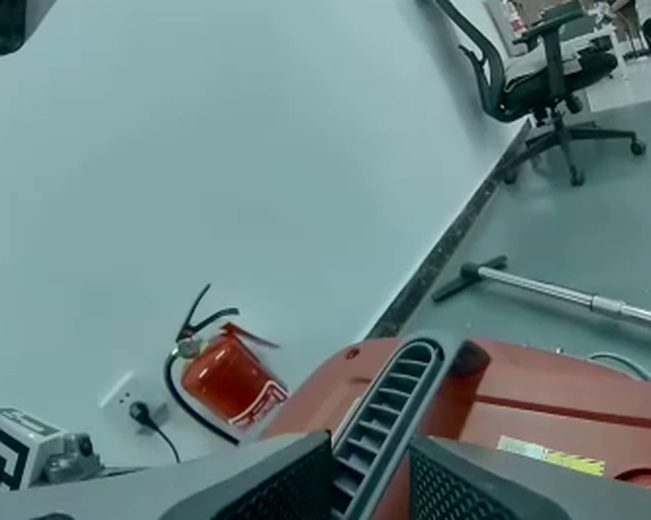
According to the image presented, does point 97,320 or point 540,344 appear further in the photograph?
point 540,344

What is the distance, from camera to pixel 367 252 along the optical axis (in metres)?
0.81

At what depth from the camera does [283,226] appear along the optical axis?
2.232 ft

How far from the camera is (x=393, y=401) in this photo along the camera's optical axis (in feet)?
0.37

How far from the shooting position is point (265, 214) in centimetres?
65.8

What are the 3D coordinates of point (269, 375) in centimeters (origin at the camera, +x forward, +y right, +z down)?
(50.8, -10.4, 20.6)

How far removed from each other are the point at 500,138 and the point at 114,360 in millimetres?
1867

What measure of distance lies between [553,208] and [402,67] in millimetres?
766

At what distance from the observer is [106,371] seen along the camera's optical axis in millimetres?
457

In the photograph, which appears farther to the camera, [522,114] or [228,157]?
[522,114]

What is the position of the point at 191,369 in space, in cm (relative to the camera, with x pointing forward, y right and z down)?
(46.3, -22.9, 17.9)

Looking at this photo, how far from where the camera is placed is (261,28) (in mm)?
673

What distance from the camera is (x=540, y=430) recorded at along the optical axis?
9.5cm

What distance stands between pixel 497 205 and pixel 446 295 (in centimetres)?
61.9

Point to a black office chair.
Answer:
[528,97]

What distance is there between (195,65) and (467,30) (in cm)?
103.1

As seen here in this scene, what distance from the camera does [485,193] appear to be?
1233mm

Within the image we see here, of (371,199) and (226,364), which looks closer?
(226,364)
